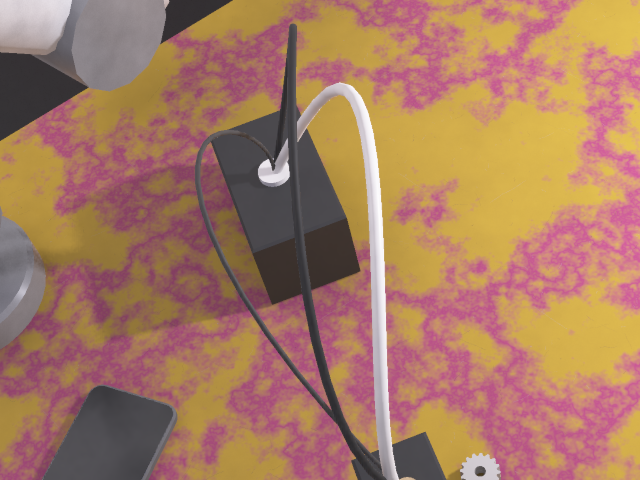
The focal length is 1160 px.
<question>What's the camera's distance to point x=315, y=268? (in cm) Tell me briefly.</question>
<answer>Estimated at 91.8 cm.</answer>
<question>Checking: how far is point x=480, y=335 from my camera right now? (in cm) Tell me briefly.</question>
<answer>Roughly 89.1 cm.</answer>
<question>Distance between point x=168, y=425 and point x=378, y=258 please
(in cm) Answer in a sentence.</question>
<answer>They're about 30.0 cm apart.</answer>
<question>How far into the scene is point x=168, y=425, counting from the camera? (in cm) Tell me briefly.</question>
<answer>88.3 cm or so.</answer>
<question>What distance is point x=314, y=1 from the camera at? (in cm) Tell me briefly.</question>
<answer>Somewhere near 113.3 cm.</answer>
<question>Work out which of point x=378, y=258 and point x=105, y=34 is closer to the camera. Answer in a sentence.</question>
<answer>Point x=378, y=258 is closest.</answer>
